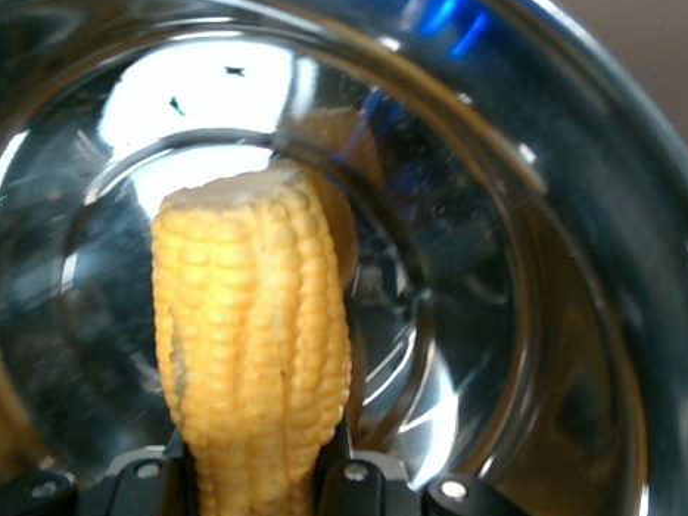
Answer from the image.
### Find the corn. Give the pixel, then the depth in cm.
column 252, row 338, 11.4 centimetres

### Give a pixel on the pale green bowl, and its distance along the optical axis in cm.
not in view

